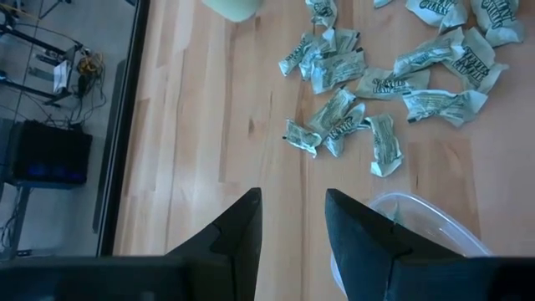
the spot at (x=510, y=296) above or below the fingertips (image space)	below
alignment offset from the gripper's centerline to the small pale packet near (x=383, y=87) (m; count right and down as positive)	(+0.092, -0.028)
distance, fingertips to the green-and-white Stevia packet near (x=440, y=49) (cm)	19.7
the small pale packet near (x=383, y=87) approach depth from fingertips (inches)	6.1
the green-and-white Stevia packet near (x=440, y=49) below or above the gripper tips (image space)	above
